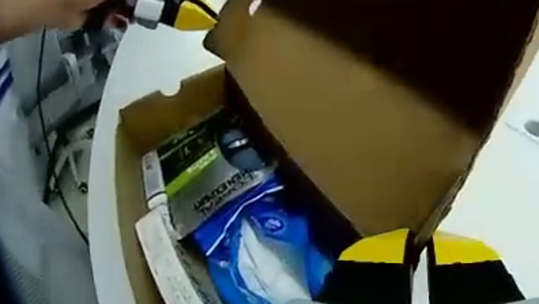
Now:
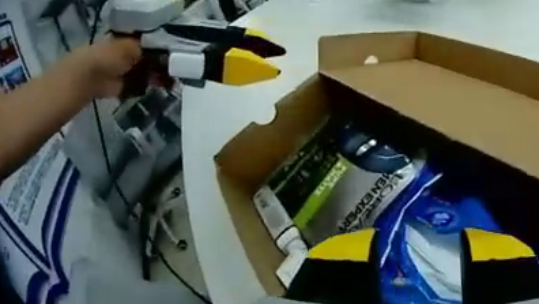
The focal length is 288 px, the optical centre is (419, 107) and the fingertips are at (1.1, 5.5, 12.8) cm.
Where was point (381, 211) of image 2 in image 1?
[226, 202]
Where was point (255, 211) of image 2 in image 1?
[139, 170]
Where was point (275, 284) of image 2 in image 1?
[131, 235]
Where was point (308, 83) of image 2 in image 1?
[213, 71]
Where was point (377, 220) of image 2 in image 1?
[221, 208]
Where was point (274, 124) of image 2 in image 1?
[175, 98]
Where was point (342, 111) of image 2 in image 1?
[233, 105]
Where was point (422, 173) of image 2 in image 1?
[268, 180]
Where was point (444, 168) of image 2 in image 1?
[285, 182]
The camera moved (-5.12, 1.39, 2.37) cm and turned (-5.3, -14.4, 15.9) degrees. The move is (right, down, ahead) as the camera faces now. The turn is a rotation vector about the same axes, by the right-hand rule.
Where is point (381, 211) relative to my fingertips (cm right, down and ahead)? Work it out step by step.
Same point in image 1: (226, 202)
Lens distortion: too large to triangulate
Depth ≈ 19.8 cm
Right of the camera ≈ -2.7 cm
Down from the camera ≈ 7.6 cm
From the fingertips = (right, down, depth) - fingertips = (-2.7, 7.6, 19.8) - (1.1, 5.5, 12.8) = (-3.8, 2.1, 7.0) cm
Between the fingers? no
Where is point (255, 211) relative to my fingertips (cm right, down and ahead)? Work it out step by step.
Same point in image 1: (139, 170)
Lens distortion: too large to triangulate
Depth ≈ 24.1 cm
Right of the camera ≈ -16.4 cm
Down from the camera ≈ 10.5 cm
From the fingertips = (right, down, depth) - fingertips = (-16.4, 10.5, 24.1) - (1.1, 5.5, 12.8) = (-17.5, 5.0, 11.3) cm
Between the fingers? no
